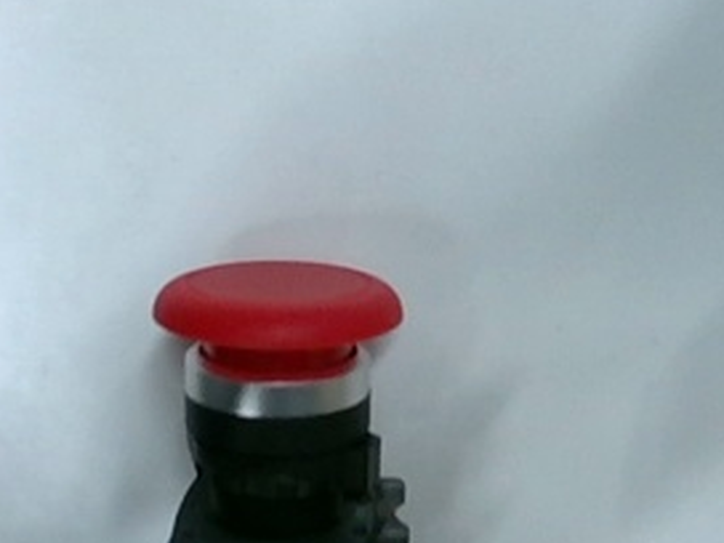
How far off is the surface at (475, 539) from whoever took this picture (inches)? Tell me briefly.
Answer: The surface at (475, 539) has a depth from the camera of 10.4 inches.
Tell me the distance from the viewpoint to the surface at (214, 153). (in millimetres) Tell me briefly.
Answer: The estimated depth of the surface at (214, 153) from the camera is 245 millimetres.
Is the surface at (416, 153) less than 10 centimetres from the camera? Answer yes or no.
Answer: no
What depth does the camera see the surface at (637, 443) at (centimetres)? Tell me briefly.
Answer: Measured from the camera, the surface at (637, 443) is 26.2 centimetres away.
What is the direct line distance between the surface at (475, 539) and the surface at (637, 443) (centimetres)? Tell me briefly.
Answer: The distance of the surface at (475, 539) from the surface at (637, 443) is about 4.7 centimetres.
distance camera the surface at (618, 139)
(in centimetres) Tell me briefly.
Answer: The range from the camera to the surface at (618, 139) is 24.9 centimetres.
